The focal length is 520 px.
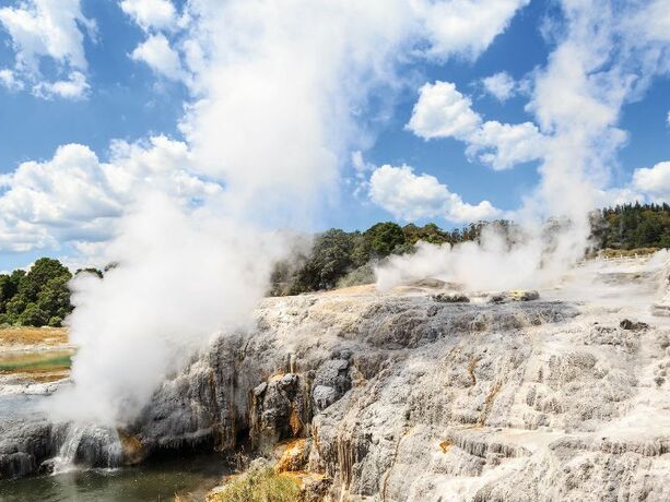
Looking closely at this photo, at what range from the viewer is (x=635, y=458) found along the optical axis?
7.17m

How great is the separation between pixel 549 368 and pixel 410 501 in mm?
3689

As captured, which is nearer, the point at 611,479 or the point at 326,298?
the point at 611,479

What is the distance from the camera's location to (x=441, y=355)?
11993mm

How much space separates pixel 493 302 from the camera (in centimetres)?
1669

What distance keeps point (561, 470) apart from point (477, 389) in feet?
10.4

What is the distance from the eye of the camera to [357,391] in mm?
12342

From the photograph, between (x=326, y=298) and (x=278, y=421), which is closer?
(x=278, y=421)

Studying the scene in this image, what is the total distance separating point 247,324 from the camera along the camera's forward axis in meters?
17.2

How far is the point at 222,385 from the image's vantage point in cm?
1596

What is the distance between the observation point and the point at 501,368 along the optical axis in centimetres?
1077

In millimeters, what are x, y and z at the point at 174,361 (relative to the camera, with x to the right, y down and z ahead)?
(-5201, 3592, 16785)

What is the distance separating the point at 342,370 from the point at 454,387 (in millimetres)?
3159

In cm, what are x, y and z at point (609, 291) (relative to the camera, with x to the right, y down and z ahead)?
(964, 145, 1873)

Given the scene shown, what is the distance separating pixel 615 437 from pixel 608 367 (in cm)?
261

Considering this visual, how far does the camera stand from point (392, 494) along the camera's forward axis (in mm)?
9583

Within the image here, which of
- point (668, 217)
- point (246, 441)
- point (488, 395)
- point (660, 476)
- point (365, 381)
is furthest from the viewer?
point (668, 217)

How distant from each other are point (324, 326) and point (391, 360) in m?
3.62

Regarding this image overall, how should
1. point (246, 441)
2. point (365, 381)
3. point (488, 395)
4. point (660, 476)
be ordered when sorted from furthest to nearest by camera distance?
point (246, 441), point (365, 381), point (488, 395), point (660, 476)

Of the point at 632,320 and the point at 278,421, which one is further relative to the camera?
the point at 278,421

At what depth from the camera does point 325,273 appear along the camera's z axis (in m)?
39.9

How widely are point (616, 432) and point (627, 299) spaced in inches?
384

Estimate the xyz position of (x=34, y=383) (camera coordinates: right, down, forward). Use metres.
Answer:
(-12.78, 5.65, 21.88)
